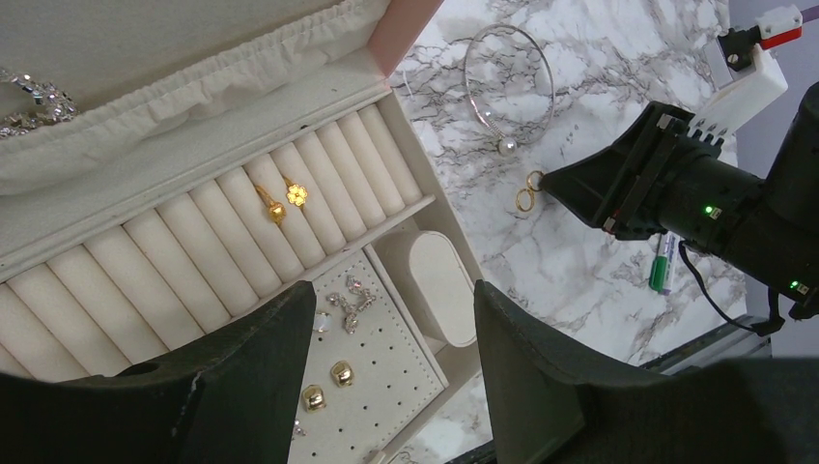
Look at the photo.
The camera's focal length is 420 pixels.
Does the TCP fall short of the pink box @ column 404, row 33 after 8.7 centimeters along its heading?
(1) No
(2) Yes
2
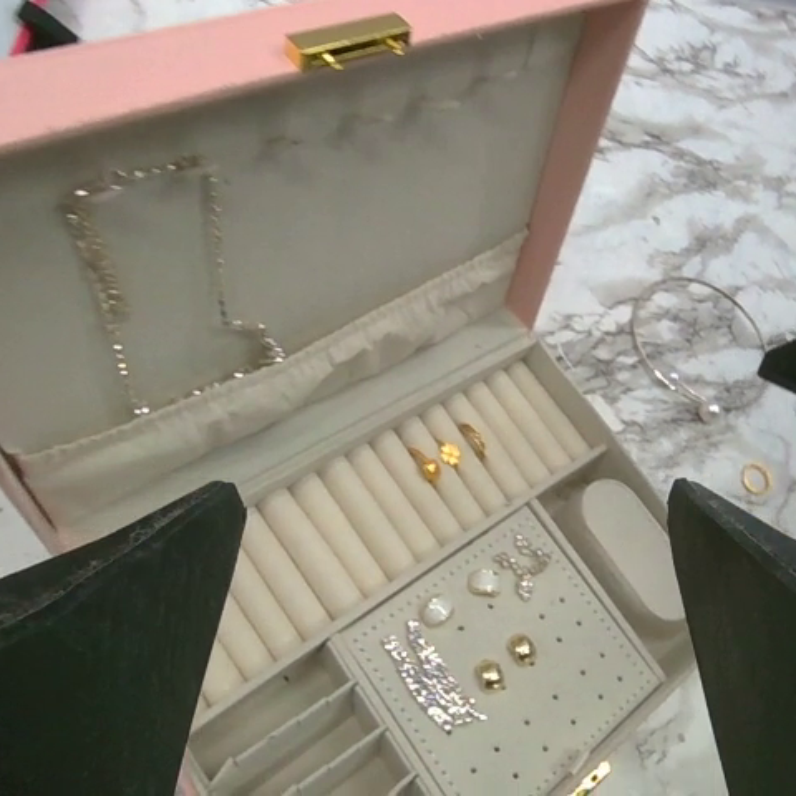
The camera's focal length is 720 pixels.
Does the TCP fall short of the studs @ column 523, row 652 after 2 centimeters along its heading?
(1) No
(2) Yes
2
